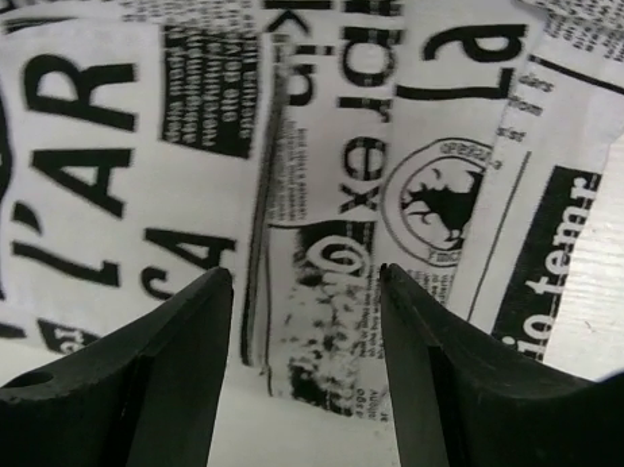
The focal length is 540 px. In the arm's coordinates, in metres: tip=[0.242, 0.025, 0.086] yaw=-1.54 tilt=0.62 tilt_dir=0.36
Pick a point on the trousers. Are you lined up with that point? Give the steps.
Trousers: pixel (295, 83)
Going straight down, the gripper lands at: (341, 220)
Error right in the picture ≈ -0.014 m
Error up in the picture ≈ 0.050 m
Picture right, in the arm's axes = (cos(yaw), sin(yaw)) = (cos(-1.54), sin(-1.54)) = (0.031, -1.000)
Picture up, in the arm's axes = (-sin(yaw), cos(yaw)) = (1.000, 0.031)
Move = error right * picture right + error up * picture up = -0.014 * (0.031, -1.000) + 0.050 * (1.000, 0.031) = (0.050, 0.016) m
Goal = tip + move = (0.242, 0.025) + (0.050, 0.016) = (0.292, 0.041) m
Distance to move = sqrt(0.050^2 + 0.016^2) = 0.052 m
Lined up (within 0.02 m)? 0.052 >= 0.02, so no
